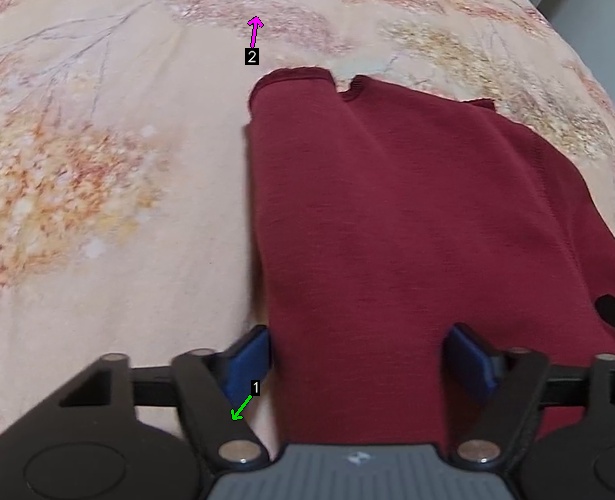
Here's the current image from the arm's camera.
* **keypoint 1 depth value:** 7.3 cm.
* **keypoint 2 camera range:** 33.5 cm.
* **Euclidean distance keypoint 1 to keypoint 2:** 36.2 cm.
